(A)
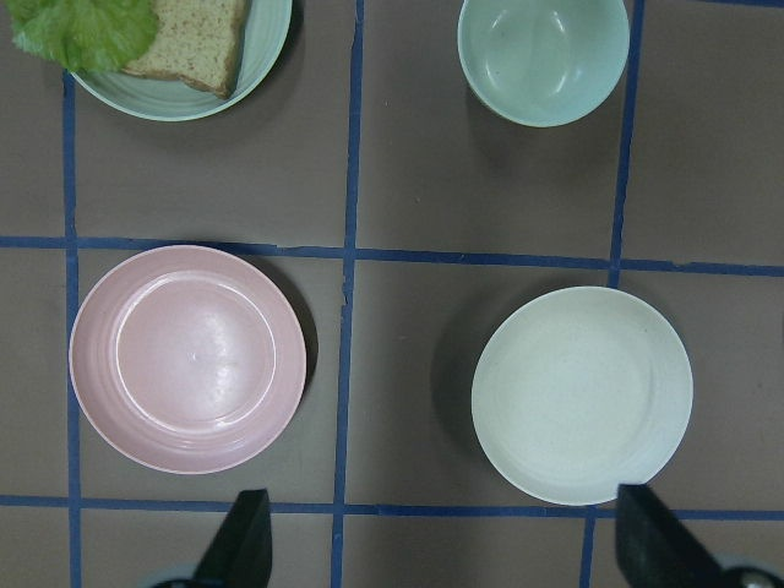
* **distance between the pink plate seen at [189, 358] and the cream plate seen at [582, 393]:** 0.362 m.
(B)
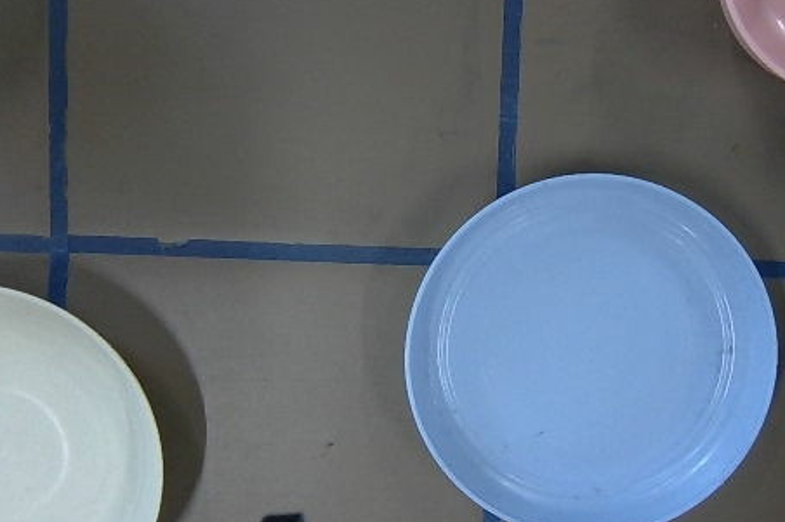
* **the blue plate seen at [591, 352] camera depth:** 0.456 m.
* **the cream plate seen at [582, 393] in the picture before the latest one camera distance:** 0.528 m.
